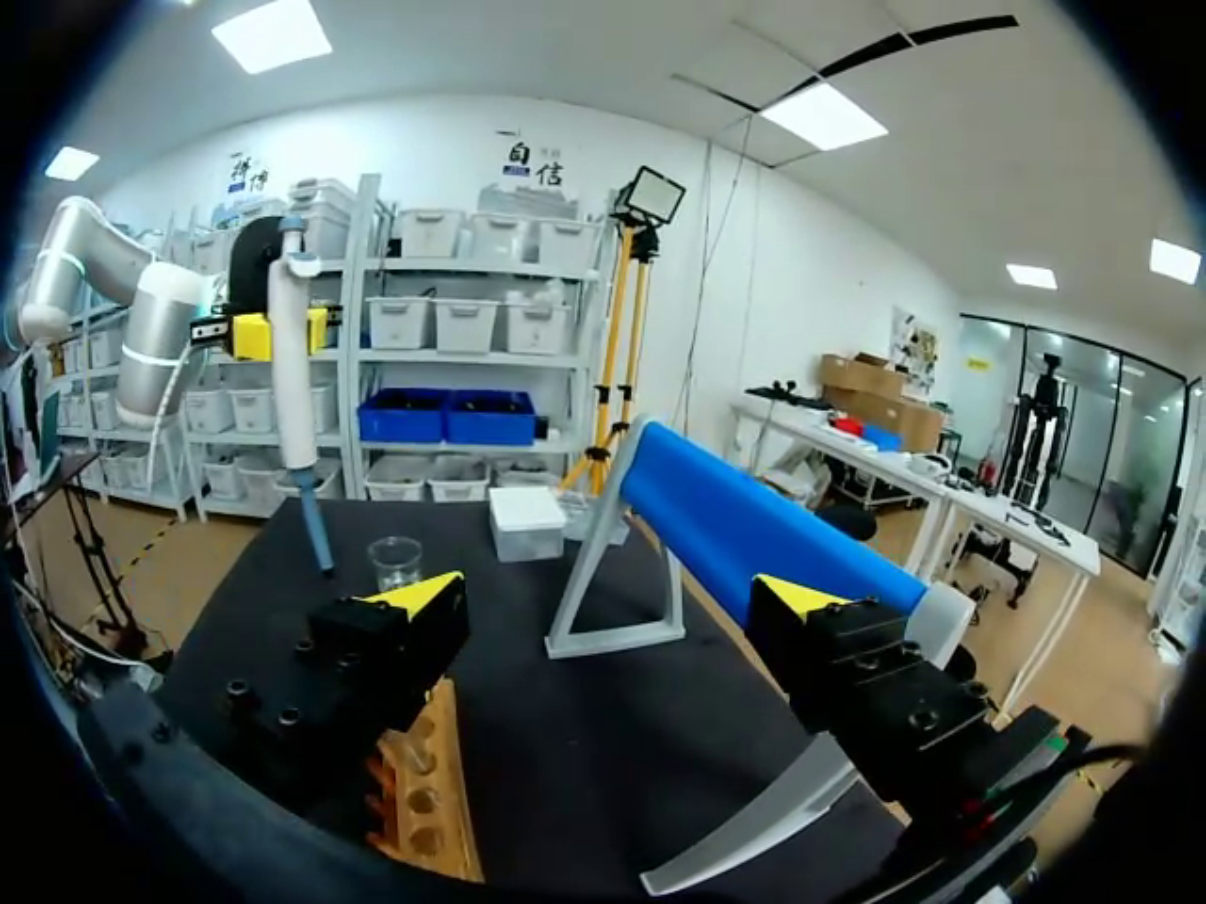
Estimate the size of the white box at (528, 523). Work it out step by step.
Physical span ~ 10.8 cm
Edges: (493, 526), (566, 521)
Span in pixels = sqrt((566 - 493)**2 + (526 - 521)**2) = 73 px
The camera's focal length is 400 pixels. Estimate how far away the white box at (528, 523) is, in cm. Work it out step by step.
Distance from the camera = focal length * physical span / span in pixels = 400 * 10.8 / 73 = 59.2 cm
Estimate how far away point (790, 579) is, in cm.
16.4
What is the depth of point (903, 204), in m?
2.195
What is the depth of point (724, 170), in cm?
231.1
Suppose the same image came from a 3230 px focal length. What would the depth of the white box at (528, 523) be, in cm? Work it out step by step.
Distance from the camera = focal length * physical span / span in pixels = 3230 * 10.8 / 73 = 477.9 cm
